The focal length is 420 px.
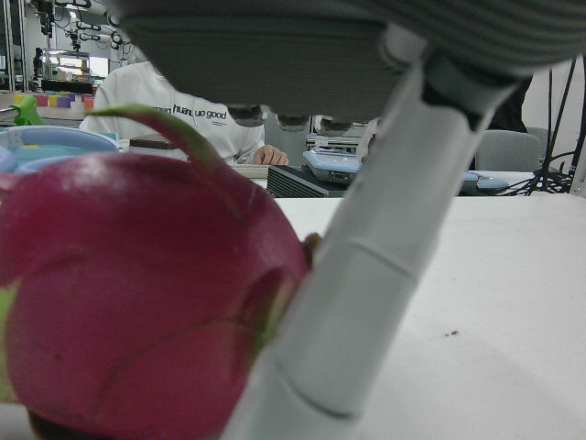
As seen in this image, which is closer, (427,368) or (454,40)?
(454,40)

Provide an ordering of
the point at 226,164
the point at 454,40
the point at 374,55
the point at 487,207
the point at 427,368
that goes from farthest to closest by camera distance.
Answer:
the point at 487,207 → the point at 427,368 → the point at 226,164 → the point at 374,55 → the point at 454,40

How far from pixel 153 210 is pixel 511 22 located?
9.5 cm

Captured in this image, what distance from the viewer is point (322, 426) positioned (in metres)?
0.074

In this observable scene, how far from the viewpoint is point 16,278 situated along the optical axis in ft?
0.367

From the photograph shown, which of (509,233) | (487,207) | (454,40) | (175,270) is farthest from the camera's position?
(487,207)

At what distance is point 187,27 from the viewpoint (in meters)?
0.082

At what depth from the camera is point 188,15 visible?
8.2 cm

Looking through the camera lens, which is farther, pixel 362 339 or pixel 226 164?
pixel 226 164

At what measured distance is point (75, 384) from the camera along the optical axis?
0.113 metres

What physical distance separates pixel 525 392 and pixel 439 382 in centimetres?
4.2

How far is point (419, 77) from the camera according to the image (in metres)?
0.074

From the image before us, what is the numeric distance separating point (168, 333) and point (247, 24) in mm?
79

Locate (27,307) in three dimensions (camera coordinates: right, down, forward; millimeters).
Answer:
(-70, 23, 110)

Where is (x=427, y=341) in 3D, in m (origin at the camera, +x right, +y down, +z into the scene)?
(0.076, 0.071, 0.242)

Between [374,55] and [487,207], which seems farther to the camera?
[487,207]

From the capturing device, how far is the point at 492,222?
0.517m

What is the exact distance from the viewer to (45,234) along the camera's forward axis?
0.113m

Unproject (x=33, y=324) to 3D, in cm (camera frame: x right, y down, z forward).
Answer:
(-6.8, 2.8, 11.1)

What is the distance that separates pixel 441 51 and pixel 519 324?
255 mm

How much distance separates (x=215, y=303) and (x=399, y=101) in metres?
0.072

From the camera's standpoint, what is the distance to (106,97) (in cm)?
127.7

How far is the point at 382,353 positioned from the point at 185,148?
8.9 centimetres
